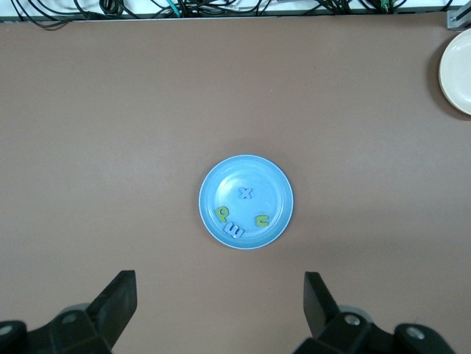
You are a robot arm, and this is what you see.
Any idea how wide the blue plate is? I need it in centimeters. Leave out the unit. 19.8
Can you tell how far the blue plate is from the camera? I need it in centimeters. Leave out the unit. 62.4
